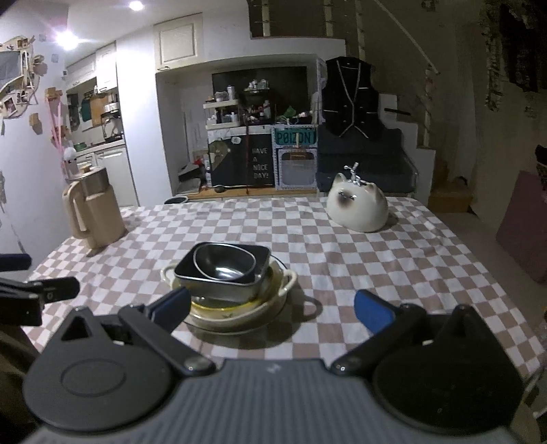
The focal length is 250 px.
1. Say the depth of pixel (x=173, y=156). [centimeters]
About 228.4 cm
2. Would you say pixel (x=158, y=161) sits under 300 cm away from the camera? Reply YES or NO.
YES
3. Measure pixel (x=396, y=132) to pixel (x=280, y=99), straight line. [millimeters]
About 1105 mm
